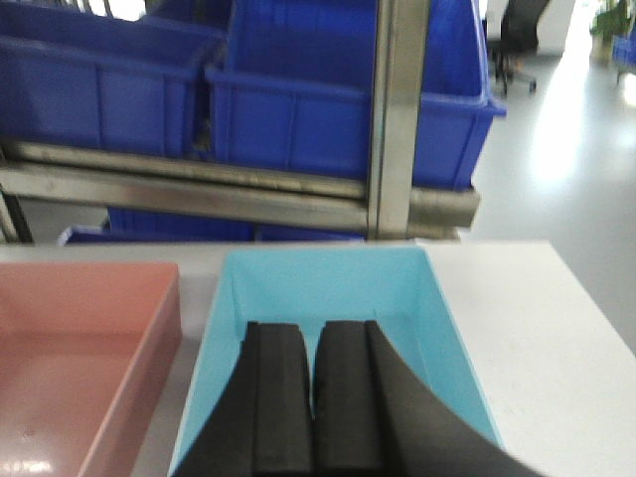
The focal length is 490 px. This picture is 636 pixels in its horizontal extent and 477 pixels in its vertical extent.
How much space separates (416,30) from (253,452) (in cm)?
61.8

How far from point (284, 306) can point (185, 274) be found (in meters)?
0.163

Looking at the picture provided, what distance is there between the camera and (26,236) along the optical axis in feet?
2.508

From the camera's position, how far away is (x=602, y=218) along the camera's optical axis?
8.188 feet

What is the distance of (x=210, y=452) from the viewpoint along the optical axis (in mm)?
72

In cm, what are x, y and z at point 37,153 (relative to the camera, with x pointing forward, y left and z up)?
(74.0, 41.9, 10.3)

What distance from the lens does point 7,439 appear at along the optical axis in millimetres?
470

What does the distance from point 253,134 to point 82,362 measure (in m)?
0.377

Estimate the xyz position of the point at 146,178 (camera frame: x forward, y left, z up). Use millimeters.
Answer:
(748, 260, 67)

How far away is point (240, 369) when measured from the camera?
0.095 meters

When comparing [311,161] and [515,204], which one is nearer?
[311,161]

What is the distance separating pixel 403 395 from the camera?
8.4 centimetres

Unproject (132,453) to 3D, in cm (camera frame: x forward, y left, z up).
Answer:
(43.6, 16.3, -20.3)

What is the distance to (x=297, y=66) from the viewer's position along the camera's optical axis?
0.947m

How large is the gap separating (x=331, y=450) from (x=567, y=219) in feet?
8.914

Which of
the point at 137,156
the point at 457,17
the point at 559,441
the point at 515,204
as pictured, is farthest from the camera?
the point at 515,204

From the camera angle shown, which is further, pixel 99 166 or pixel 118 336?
pixel 99 166

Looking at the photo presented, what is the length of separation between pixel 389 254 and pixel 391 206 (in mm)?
126

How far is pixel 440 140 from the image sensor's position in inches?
28.03

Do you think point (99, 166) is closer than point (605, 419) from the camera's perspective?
No

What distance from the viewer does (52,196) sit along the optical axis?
0.736 meters

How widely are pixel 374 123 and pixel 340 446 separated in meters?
0.618

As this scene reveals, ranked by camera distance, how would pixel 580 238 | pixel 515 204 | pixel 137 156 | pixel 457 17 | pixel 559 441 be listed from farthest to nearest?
pixel 515 204 > pixel 580 238 > pixel 457 17 > pixel 137 156 > pixel 559 441
